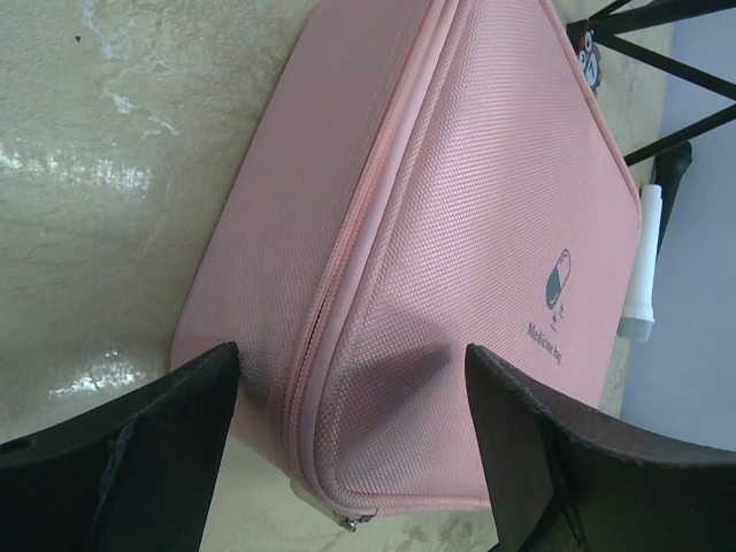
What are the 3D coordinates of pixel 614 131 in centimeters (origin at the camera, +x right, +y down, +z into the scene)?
(30.3, -18.7, 56.2)

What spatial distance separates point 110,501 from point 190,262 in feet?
0.41

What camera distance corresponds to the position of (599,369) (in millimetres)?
287

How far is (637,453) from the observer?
0.06m

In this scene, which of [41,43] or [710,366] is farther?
[710,366]

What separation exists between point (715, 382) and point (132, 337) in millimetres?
817

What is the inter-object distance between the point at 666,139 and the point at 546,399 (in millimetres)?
454

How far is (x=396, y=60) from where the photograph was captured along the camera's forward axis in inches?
6.00

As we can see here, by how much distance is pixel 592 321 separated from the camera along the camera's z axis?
0.27 metres

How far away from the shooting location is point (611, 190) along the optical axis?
0.897 feet

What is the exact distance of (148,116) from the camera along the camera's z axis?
0.17 meters

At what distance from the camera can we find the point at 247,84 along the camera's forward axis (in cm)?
19.8

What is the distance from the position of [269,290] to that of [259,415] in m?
0.04

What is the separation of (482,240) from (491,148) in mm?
35

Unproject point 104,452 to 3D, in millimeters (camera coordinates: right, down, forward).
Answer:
(-45, 28, 73)

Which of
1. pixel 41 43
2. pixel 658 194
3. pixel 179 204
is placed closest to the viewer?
pixel 41 43

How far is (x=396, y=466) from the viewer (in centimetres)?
14.9

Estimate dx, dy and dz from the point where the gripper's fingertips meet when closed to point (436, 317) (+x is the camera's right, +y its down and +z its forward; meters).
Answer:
(0.029, -0.011, 0.005)

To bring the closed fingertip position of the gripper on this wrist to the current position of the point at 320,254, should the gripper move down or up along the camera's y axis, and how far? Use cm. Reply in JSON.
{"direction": "up", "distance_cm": 3.2}

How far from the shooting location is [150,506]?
0.09 metres

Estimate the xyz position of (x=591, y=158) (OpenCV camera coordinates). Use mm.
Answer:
(119, -67, 245)

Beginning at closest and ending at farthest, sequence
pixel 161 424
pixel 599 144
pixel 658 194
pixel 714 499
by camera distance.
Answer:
1. pixel 714 499
2. pixel 161 424
3. pixel 599 144
4. pixel 658 194

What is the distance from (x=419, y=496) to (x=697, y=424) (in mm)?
748

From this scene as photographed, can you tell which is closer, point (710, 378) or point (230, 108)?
point (230, 108)

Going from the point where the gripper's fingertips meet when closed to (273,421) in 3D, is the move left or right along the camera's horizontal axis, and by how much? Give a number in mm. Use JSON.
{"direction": "left", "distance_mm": 21}

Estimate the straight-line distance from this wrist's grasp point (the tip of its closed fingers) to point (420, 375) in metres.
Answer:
0.03

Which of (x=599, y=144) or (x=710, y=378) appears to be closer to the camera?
(x=599, y=144)
